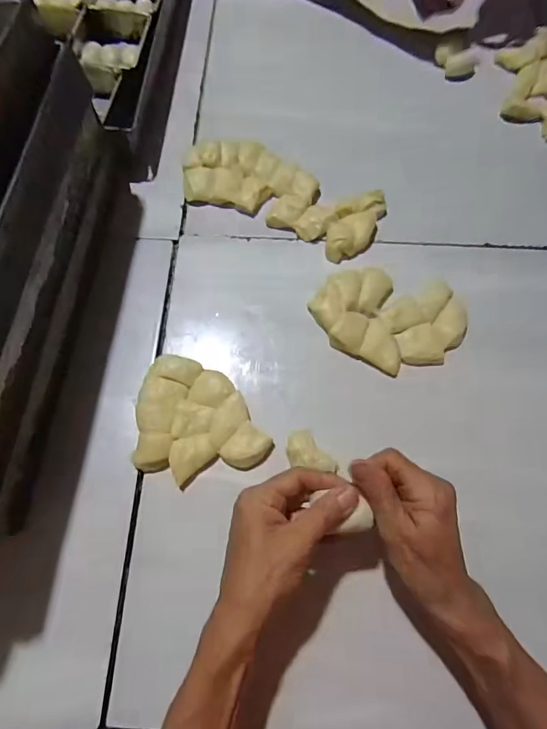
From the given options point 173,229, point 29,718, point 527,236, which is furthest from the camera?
point 527,236

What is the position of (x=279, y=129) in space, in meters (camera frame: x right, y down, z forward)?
(0.010, -0.432, 0.774)

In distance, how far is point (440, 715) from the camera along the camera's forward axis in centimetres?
35.9

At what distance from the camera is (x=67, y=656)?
372 mm

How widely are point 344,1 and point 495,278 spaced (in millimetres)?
535

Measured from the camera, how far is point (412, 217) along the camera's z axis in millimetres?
729

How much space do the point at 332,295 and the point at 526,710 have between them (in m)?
0.378

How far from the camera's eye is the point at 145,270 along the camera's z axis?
505 millimetres

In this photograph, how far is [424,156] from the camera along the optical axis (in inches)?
27.32

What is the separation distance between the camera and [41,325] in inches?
15.80

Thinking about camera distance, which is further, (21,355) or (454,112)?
(454,112)

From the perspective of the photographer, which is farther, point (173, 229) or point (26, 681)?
point (173, 229)

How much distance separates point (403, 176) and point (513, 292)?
10.78 inches

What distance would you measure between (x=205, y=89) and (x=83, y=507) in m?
0.579

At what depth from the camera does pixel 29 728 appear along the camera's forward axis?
1.107 ft

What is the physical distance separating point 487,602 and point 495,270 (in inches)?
19.16

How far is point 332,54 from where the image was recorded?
2.301 ft

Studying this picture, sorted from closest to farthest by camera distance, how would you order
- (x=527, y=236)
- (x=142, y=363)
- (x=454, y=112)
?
(x=142, y=363) < (x=527, y=236) < (x=454, y=112)

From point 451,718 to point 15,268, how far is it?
52.0 cm

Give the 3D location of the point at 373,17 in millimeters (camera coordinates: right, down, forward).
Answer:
(166, -577, 702)

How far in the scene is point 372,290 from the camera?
18.77 inches

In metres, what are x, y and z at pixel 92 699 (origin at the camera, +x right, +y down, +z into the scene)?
(-0.156, 0.287, 0.362)

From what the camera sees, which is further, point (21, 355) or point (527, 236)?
point (527, 236)
